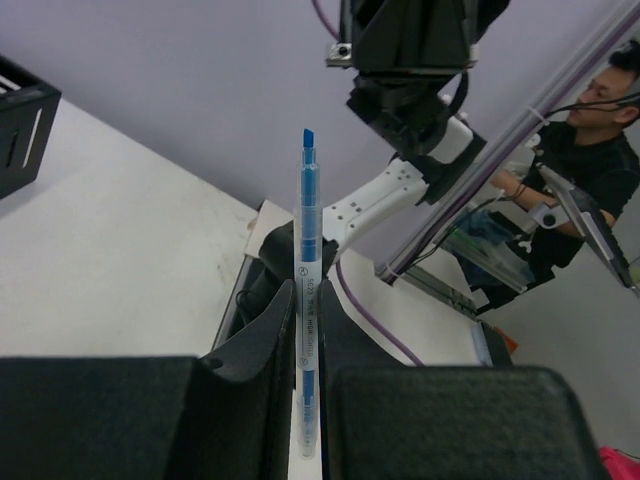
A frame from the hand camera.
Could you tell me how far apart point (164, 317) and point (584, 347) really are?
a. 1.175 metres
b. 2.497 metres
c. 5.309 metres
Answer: b. 2.497 metres
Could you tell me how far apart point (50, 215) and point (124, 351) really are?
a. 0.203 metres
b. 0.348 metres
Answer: a. 0.203 metres
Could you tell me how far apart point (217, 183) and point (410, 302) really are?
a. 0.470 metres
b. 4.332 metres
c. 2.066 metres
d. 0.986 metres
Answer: a. 0.470 metres
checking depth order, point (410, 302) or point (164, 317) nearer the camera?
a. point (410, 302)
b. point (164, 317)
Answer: b. point (164, 317)
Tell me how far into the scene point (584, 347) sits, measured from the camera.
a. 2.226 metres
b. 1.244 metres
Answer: a. 2.226 metres
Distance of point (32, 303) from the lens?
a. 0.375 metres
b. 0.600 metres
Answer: a. 0.375 metres
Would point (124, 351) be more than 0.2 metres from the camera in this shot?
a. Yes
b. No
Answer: a. Yes
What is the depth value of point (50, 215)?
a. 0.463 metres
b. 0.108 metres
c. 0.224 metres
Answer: a. 0.463 metres
